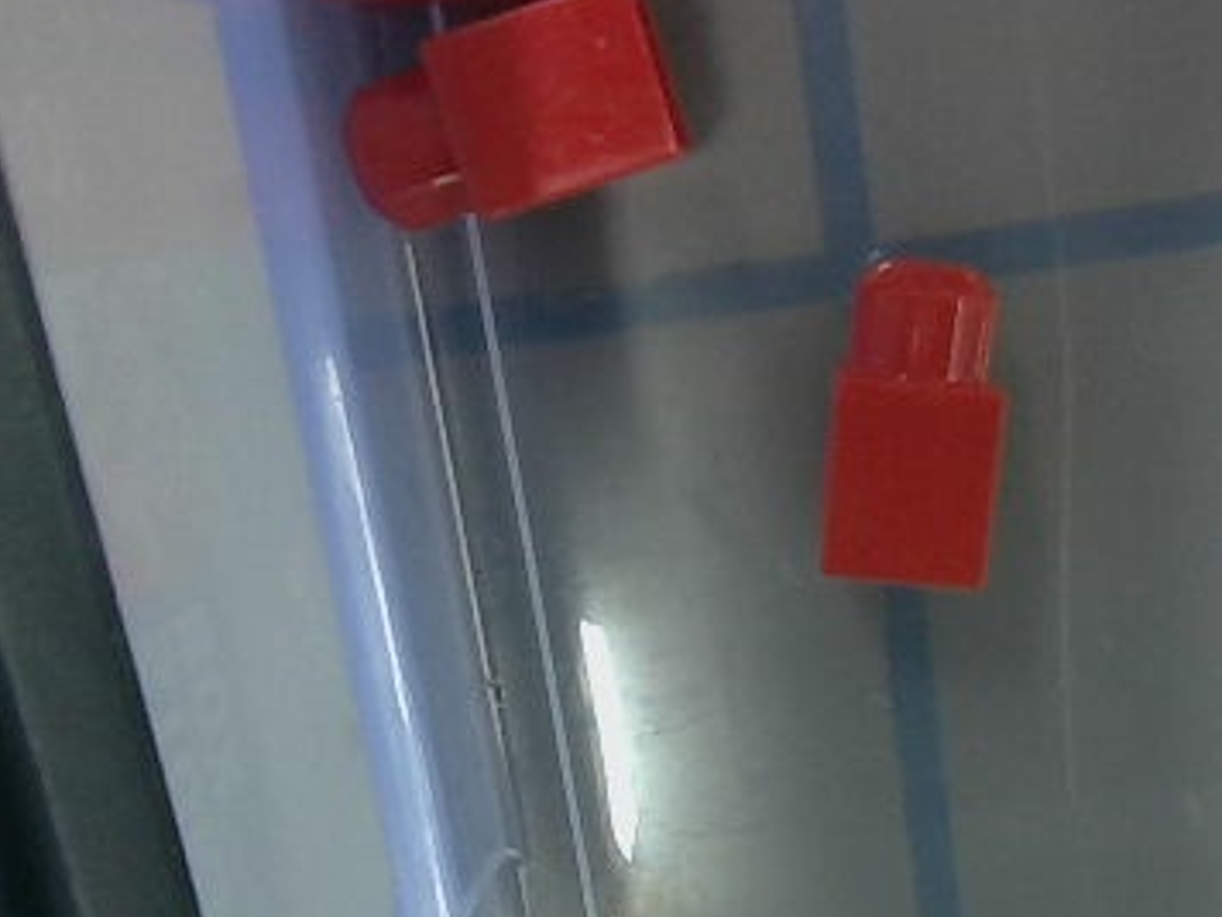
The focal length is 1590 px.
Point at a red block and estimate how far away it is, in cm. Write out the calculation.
Position in the image: (918, 424)
Endpoints: (899, 581), (939, 267)
Size in pixels = √((939 - 899)² + (581 - 267)²) = 317 px
True size ≈ 5.8 cm
Depth = focal length × true size / size in pixels = 1590 × 5.8 / 317 = 29.1 cm
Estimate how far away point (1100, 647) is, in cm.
34.2
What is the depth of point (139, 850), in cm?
17.1
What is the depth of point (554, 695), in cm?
34.3
